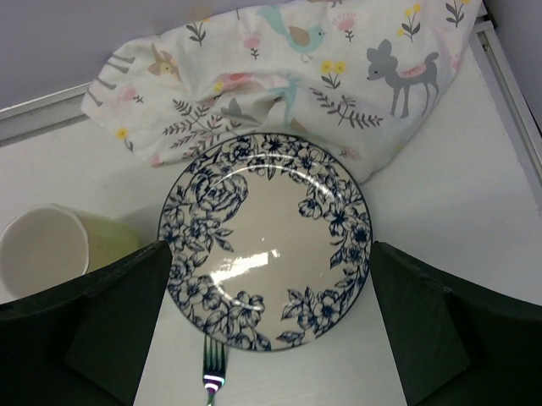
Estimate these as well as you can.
straight-line distance the spot at pixel [438, 135] to the cup at [41, 249] (centimeters): 38.7
the cloth at [288, 68] or the cup at [41, 249] in front: cup
lens-to-spot at pixel [490, 249] distance (centimeters): 32.2
camera-to-spot at pixel [438, 135] distance (centimeters): 34.6
the spot at pixel [196, 135] distance from lens (centimeters): 37.1
farther of the spot at pixel [69, 165] and the spot at pixel [236, 286]: spot at pixel [69, 165]
the spot at pixel [289, 53] distance from viewpoint (centimeters): 36.8
line length the spot at pixel [224, 27] to the cloth at [288, 68] (centimeters): 8.1
